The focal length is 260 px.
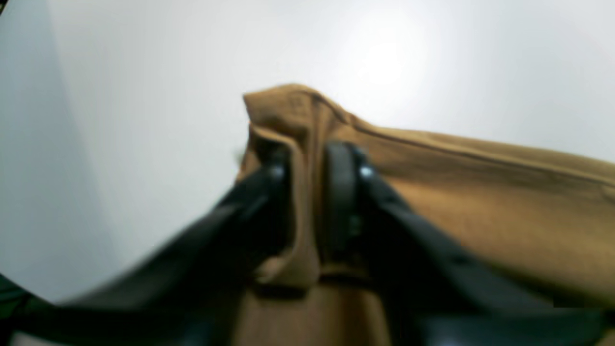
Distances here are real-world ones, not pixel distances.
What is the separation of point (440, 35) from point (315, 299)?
0.505ft

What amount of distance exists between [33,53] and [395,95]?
0.206m

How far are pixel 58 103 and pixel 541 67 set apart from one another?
0.268m

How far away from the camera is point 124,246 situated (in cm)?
13.2

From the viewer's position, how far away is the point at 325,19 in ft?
0.475

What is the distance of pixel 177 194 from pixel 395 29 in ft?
0.489

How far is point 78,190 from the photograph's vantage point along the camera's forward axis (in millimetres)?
137

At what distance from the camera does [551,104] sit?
0.459 feet

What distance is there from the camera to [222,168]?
134 mm

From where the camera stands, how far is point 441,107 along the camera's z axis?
0.141 metres

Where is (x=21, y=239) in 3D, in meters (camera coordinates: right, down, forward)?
(-0.153, 0.033, 0.134)

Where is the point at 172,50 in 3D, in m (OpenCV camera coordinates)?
(-0.076, -0.068, 0.141)

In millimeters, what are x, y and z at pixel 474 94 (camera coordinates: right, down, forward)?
(88, -44, 141)

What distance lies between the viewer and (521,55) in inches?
5.64

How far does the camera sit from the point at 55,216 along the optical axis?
136mm

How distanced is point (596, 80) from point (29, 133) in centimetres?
31.5

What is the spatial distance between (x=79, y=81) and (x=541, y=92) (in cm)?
25.5

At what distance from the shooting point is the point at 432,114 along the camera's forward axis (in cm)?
14.0
